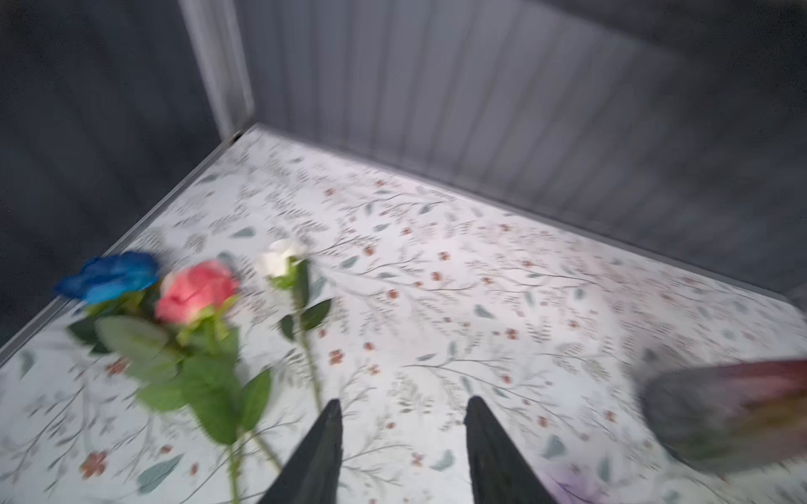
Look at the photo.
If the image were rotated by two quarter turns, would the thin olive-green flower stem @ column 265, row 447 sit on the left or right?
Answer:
Right
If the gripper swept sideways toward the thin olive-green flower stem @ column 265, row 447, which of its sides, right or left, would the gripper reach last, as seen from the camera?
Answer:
Left
